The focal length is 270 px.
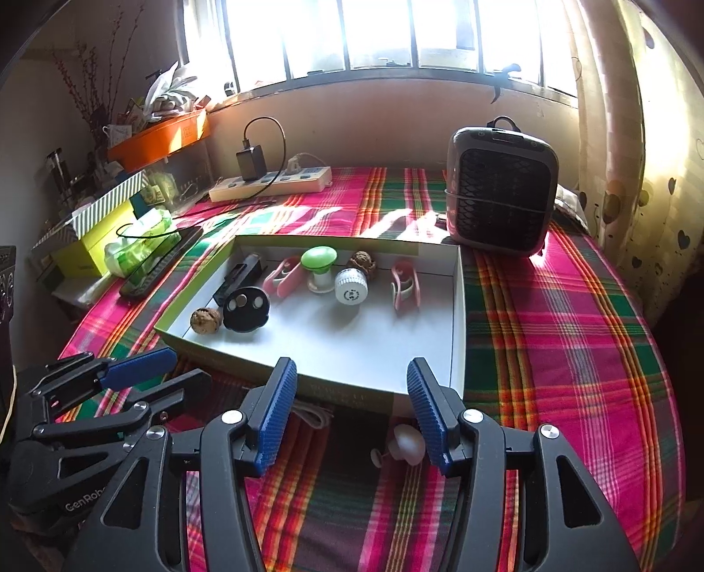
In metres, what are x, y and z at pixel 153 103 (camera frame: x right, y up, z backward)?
(-0.420, 0.397, -0.362)

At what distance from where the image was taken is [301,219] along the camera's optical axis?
367mm

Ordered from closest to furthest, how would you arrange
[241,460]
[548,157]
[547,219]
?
[241,460], [548,157], [547,219]

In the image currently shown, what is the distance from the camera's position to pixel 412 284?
226mm

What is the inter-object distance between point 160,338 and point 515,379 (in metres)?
0.32

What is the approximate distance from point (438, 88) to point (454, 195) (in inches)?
13.83

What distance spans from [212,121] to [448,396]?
754 millimetres

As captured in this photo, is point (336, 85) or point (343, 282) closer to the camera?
point (343, 282)

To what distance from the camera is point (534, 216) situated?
21.6 cm

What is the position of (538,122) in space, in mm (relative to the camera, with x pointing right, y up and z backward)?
(386, 343, -388)

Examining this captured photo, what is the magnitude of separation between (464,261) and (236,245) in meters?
0.25

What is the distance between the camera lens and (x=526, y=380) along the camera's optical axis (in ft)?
0.52

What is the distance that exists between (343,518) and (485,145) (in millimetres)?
303

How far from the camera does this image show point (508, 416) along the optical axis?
143 mm

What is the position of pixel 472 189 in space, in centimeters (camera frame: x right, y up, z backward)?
(11.7, 9.4, -23.4)

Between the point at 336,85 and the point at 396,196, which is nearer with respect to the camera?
the point at 396,196

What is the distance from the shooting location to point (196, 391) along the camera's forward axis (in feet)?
0.40

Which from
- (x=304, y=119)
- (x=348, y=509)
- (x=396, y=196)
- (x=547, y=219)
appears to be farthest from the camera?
(x=304, y=119)

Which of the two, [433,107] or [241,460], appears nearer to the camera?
[241,460]

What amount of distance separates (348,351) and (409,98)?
0.51m

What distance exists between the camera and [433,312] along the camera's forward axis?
0.22 meters

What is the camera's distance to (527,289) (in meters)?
0.23

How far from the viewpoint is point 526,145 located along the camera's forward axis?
18.8 cm
